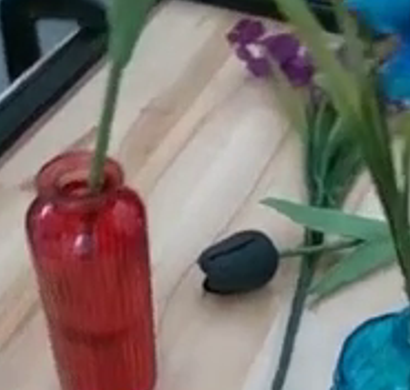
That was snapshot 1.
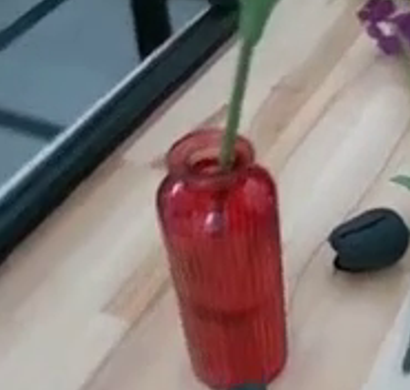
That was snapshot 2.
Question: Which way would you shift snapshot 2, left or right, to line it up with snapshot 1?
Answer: Left.

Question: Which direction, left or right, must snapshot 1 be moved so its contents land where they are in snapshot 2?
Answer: Right.

